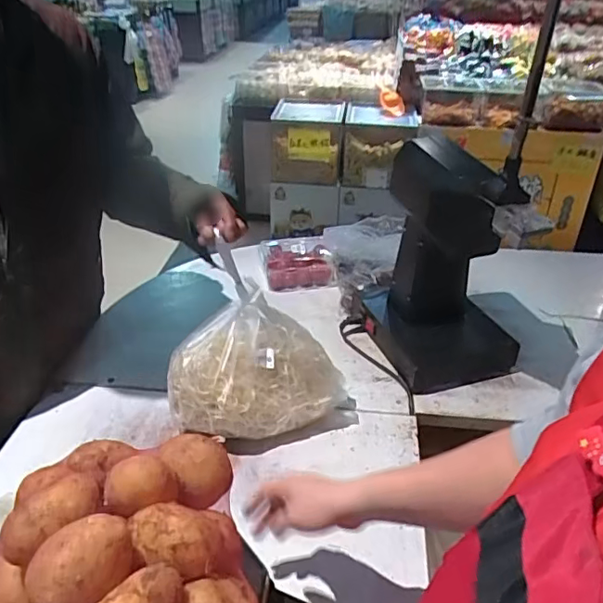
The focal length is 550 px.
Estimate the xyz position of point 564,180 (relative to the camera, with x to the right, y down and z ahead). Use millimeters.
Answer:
(1102, -507, 2324)

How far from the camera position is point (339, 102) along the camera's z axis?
2584mm

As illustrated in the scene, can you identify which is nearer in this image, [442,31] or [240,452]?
[240,452]

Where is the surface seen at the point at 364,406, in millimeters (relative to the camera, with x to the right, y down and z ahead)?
(104, 176, 925)

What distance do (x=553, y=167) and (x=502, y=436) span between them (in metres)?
2.08

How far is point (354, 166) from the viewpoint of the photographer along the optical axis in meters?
2.54

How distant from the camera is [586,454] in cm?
25.8

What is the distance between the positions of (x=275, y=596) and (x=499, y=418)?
515 millimetres

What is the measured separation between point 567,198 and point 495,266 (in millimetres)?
1354

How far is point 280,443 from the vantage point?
852mm

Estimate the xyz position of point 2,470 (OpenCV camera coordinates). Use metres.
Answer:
(-0.430, 0.243, 0.796)

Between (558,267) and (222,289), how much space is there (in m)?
0.77

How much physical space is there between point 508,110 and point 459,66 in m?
0.29

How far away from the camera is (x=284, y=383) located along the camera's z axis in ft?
2.81

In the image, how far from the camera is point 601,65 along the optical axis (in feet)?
7.58

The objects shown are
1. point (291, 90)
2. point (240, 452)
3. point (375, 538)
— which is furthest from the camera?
point (291, 90)

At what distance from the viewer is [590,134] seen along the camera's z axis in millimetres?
2349

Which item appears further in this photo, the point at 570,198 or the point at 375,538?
the point at 570,198

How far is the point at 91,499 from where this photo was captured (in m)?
0.42

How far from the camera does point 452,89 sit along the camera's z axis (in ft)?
7.58

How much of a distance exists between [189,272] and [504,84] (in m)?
1.70

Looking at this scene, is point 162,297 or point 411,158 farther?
point 162,297

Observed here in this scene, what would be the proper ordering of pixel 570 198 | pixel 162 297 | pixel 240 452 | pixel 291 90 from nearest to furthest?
pixel 240 452 → pixel 162 297 → pixel 570 198 → pixel 291 90
